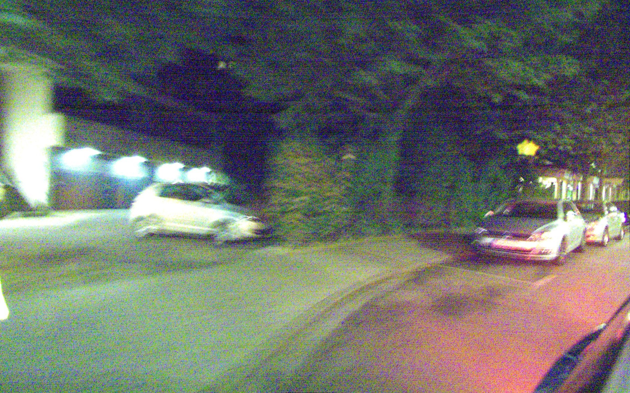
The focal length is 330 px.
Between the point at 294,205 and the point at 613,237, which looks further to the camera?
the point at 613,237

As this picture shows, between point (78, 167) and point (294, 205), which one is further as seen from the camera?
point (78, 167)

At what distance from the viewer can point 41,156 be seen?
12.4 meters

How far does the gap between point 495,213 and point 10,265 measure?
1043 cm

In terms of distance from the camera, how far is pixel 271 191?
7.66m

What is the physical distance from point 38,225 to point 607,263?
15.5 metres

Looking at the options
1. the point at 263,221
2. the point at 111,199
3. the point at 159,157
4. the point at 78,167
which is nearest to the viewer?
the point at 263,221

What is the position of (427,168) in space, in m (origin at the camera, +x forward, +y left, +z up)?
(10.77, -3.85, 0.76)

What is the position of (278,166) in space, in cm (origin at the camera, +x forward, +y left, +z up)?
(747, 73, 57)

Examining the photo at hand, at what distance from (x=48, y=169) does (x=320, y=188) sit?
11338 mm

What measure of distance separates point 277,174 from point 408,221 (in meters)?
5.59

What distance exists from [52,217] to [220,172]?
35.1ft

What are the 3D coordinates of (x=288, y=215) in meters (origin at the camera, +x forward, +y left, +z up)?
(7.47, 0.52, -0.49)

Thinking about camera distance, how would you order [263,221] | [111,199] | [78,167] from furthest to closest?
[111,199] > [78,167] > [263,221]

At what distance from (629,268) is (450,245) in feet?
11.3

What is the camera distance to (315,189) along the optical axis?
7.59 m

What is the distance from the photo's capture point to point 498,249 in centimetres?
738

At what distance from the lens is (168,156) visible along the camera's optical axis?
17.0m

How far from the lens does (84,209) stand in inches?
548

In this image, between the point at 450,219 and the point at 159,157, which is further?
the point at 159,157

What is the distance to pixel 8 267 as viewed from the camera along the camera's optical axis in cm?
570

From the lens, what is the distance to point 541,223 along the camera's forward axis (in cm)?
698

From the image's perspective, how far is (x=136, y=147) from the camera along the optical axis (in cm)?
1519
